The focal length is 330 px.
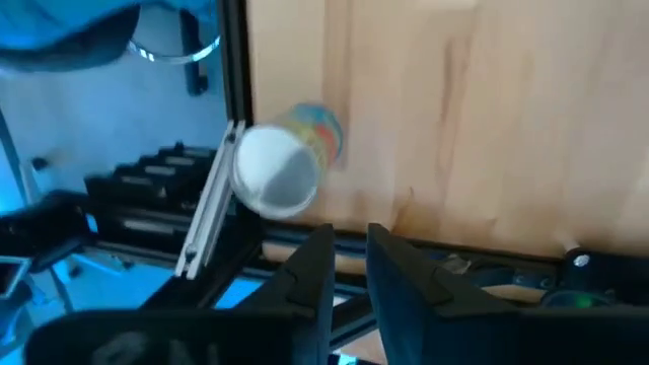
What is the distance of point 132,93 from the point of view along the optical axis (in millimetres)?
1219

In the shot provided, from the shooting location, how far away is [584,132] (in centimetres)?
25.5

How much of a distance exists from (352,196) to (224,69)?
17.3 cm

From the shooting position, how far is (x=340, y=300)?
35.4 cm

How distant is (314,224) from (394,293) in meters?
0.273

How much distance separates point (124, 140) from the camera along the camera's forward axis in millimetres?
1303

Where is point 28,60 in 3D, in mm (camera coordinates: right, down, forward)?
(-491, -199, 543)

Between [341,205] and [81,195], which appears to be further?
[81,195]

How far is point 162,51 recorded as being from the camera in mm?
1110

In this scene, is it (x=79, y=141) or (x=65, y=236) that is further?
(x=79, y=141)

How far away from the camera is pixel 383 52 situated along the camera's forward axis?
27.4 cm

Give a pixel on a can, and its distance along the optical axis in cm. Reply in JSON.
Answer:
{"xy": [279, 166], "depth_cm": 22.5}

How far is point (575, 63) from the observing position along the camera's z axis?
24.1 cm

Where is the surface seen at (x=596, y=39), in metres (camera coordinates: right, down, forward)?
(0.193, -0.101, 0.233)

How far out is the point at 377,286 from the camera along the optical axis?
0.095 metres

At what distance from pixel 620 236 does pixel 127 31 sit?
29.38 inches

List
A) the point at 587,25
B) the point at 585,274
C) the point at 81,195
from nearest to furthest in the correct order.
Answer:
the point at 587,25 < the point at 585,274 < the point at 81,195

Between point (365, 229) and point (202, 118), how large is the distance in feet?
3.218
